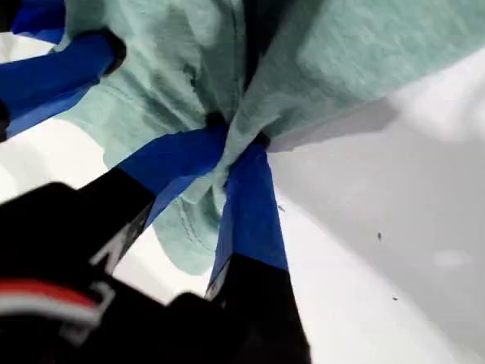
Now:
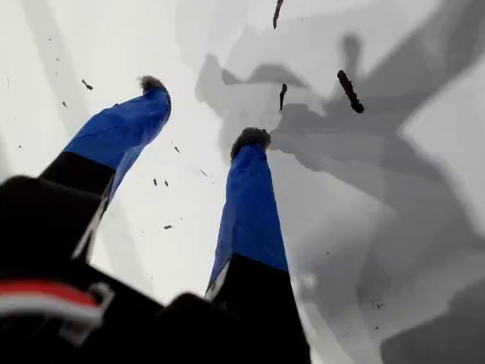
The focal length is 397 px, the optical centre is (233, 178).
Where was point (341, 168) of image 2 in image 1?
out of view
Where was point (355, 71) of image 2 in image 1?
out of view
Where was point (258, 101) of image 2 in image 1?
out of view
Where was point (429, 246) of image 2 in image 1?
out of view
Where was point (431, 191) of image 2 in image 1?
out of view
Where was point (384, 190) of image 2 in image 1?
out of view
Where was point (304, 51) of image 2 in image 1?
out of view
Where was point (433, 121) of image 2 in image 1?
out of view
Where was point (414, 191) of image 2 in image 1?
out of view
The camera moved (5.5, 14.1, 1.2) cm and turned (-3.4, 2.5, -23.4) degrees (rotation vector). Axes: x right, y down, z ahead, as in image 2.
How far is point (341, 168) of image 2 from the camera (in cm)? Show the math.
Match in image 1: out of view, so can't triangulate
Depth by eye ~ 15.0 cm
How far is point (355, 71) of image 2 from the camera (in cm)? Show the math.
Match in image 1: out of view, so can't triangulate
Depth by eye ~ 13.3 cm
